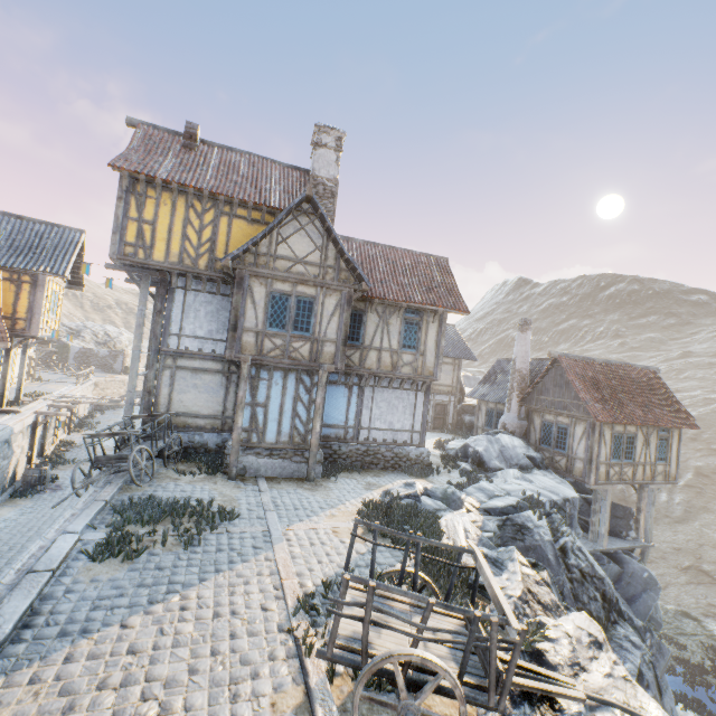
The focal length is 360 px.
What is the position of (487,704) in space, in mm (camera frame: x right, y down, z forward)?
(1370, 3672, 3797)

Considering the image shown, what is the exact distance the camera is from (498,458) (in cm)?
1662

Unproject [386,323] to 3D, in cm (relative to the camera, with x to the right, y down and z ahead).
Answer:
(117, -140, 1473)

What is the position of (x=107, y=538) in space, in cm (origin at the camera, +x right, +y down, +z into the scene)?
(-494, 357, 708)

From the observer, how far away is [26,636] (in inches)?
191

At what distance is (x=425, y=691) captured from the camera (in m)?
3.73

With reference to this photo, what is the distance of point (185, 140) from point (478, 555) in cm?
1717

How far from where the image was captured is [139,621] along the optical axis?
5324mm

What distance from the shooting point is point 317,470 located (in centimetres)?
1298

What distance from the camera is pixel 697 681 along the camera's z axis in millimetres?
18000

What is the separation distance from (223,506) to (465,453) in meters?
12.4

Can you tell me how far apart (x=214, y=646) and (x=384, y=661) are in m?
2.76

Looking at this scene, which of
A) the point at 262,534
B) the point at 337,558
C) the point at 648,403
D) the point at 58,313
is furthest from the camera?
the point at 58,313

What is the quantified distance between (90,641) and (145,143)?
15.6 meters

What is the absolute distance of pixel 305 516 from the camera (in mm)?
9648

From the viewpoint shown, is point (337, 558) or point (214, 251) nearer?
point (337, 558)

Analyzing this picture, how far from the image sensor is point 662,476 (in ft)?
59.6

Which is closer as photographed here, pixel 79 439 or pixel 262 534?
pixel 262 534

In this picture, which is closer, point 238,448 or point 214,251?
point 238,448

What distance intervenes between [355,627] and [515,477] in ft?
41.1

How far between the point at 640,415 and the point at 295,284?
686 inches

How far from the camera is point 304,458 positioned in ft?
42.2

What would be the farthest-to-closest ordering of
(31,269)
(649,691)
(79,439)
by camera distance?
(79,439), (31,269), (649,691)
